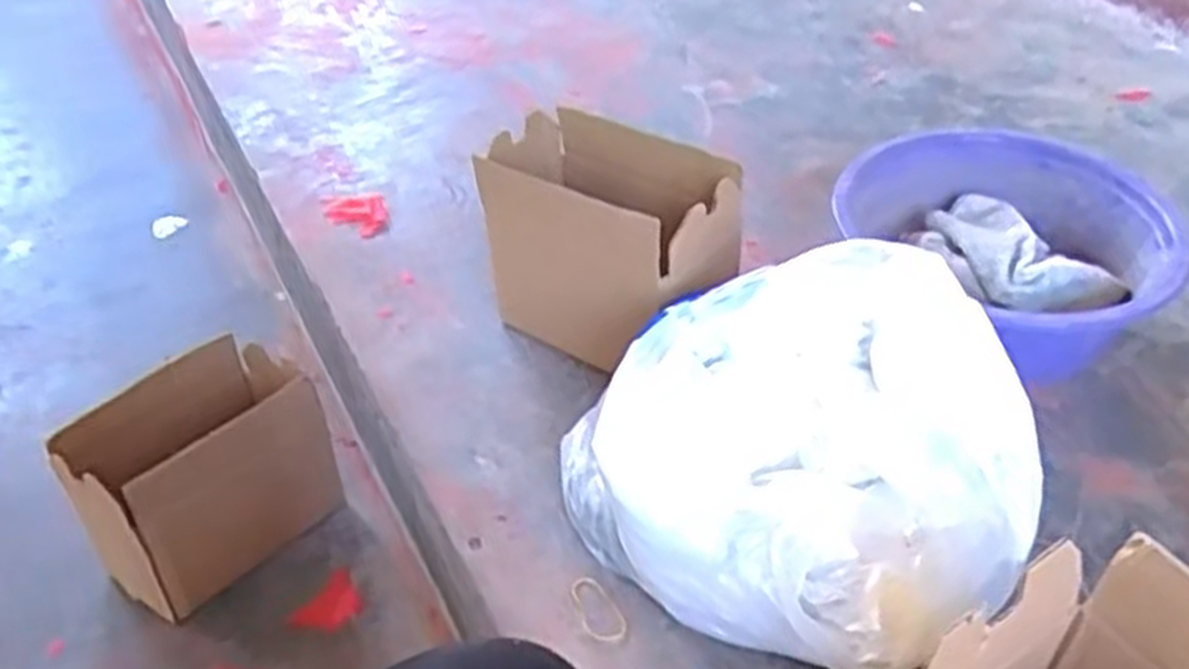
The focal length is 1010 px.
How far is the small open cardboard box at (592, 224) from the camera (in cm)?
86.3
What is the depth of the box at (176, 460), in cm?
93.6
